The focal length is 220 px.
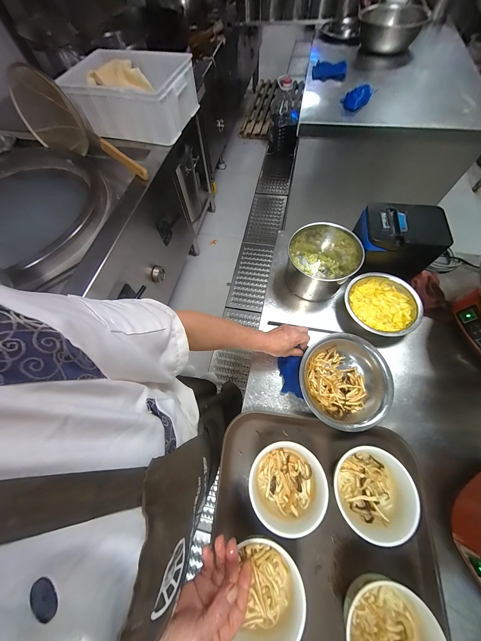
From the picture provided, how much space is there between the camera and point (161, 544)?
197 millimetres

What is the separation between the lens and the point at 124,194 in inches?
36.25

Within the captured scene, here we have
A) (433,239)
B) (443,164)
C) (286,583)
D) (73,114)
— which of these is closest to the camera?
(286,583)

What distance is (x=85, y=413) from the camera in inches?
6.54

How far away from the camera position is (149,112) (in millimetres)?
918

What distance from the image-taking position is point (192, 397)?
1.304 feet

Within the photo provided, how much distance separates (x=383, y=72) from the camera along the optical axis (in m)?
1.18

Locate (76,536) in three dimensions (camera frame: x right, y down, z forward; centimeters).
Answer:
(-11.0, 14.6, 14.5)

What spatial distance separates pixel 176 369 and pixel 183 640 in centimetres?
28.4

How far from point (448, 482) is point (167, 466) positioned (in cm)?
61.2

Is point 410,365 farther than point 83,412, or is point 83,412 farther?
point 410,365

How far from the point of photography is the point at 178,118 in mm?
1001

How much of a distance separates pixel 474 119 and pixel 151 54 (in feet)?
4.54

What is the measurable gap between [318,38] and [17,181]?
2070 mm

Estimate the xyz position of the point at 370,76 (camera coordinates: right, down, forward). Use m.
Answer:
(0.724, -1.354, 1.196)

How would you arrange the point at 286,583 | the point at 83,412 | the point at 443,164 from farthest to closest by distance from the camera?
1. the point at 443,164
2. the point at 286,583
3. the point at 83,412

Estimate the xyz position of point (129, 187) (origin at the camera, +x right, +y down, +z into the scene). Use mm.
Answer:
(-467, -558, 906)

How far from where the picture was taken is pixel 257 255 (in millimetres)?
1749

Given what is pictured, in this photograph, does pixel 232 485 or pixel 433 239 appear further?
pixel 433 239

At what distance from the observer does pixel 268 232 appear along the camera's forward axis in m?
1.91

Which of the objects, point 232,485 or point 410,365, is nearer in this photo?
point 232,485

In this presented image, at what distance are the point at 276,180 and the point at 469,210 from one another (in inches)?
64.67

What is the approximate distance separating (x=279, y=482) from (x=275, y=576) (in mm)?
129
